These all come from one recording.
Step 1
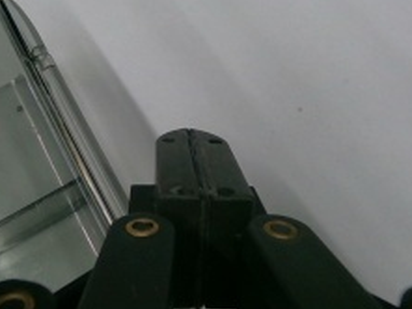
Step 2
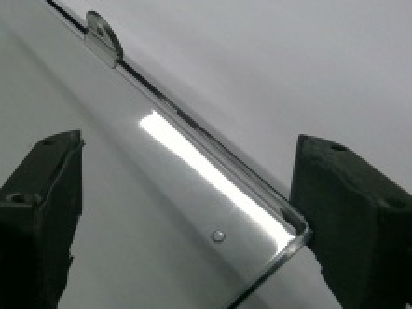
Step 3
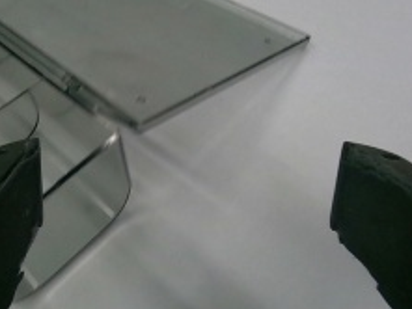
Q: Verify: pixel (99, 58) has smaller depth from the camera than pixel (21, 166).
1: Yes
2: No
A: 2
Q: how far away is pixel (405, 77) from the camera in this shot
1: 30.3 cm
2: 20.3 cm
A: 2
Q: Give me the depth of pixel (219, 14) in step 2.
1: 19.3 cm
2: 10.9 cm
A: 1
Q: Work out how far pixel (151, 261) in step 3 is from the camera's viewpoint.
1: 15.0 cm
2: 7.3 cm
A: 1
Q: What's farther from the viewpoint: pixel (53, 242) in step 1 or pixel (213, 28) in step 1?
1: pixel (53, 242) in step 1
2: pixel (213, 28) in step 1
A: 2
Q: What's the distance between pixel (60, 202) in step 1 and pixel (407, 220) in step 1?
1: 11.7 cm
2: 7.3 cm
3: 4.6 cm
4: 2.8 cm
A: 1
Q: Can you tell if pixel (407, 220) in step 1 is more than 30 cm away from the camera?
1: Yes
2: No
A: 2
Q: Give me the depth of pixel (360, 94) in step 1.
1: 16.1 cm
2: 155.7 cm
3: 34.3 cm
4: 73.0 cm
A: 1
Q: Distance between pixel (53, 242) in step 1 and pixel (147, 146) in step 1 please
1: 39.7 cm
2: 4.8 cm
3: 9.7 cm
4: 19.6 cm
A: 2
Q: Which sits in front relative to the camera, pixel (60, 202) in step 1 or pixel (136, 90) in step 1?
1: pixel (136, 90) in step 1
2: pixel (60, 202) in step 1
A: 2
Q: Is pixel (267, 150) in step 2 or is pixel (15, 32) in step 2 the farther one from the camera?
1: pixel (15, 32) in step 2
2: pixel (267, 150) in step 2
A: 1
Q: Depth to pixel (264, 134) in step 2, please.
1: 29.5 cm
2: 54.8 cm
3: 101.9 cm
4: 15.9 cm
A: 4
